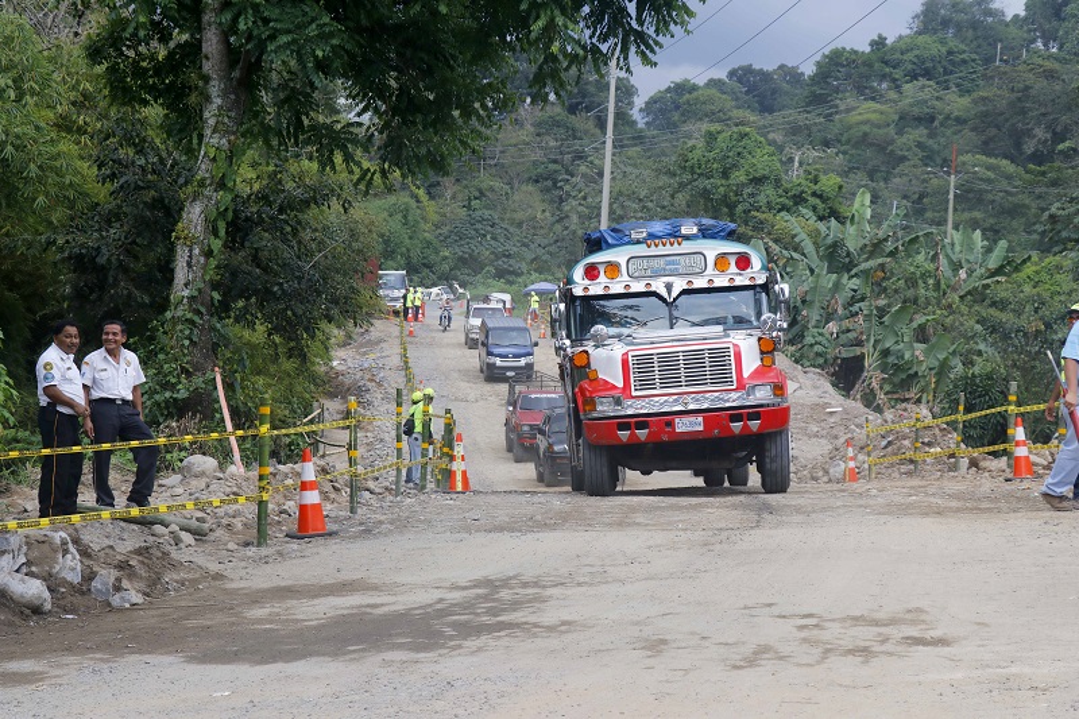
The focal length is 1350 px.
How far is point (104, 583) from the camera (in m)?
9.711
